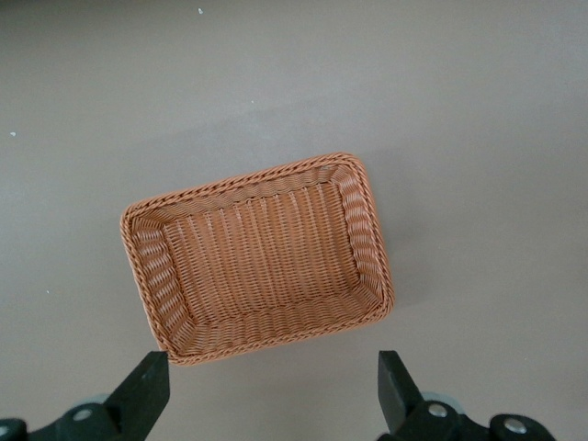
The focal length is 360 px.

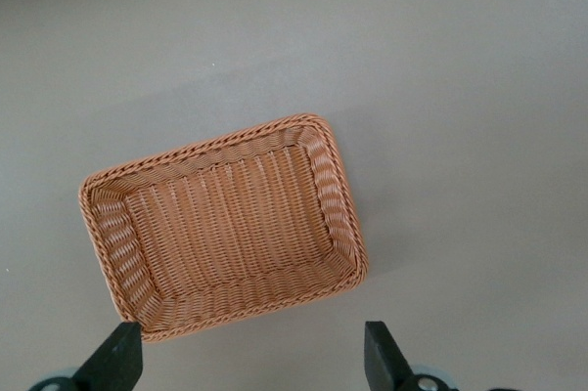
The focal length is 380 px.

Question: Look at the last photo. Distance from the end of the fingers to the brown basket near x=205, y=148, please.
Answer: around 35.0 cm

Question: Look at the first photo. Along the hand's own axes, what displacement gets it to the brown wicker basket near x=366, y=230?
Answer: 10.8 cm right / 2.5 cm up / 33.7 cm forward

